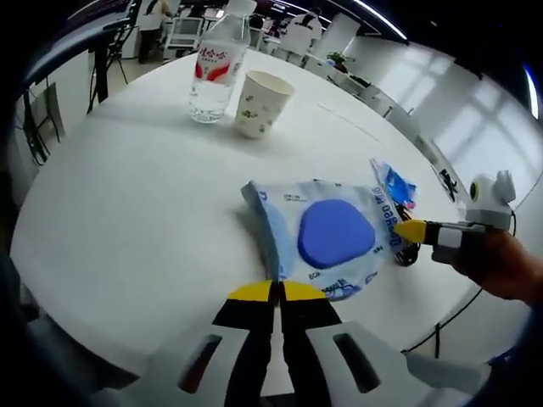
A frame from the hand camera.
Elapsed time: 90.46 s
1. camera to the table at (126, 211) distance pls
The table at (126, 211) sits 12.0 cm from the camera.
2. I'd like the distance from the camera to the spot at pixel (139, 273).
The distance between the lens and the spot at pixel (139, 273) is 10.1 cm.
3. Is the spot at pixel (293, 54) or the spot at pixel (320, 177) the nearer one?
Comparing the spot at pixel (293, 54) and the spot at pixel (320, 177), the smaller distance from the camera belongs to the spot at pixel (320, 177).
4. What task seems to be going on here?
Two yellow-tipped grippers seem to be being used to handle the light blue packet on the table.
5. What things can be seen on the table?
There is a clear plastic bottle with a red and white label, a patterned paper cup, a light blue packet, a blue rounded object, and a smaller blue and white packet with dark cable-like items near it.
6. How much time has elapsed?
90.46 s
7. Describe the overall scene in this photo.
A gripper with yellow tips reaches over a round white table holding a plastic bottle, a paper cup and a light blue packet with a blue rounded shape on it. Another yellow-tipped gripper and a hand are at the right. Behind the table is a bright indoor room with chairs, people and ceiling lights.
